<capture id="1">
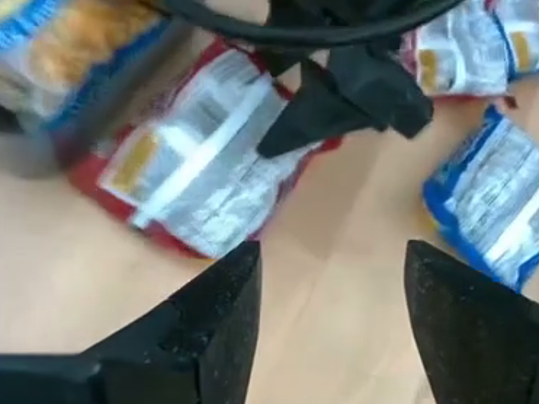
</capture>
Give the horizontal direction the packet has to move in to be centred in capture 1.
left

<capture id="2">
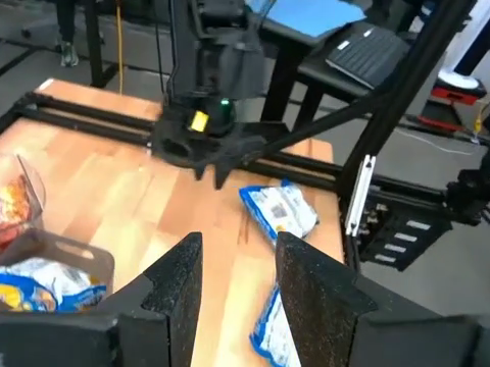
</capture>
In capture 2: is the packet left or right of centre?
left

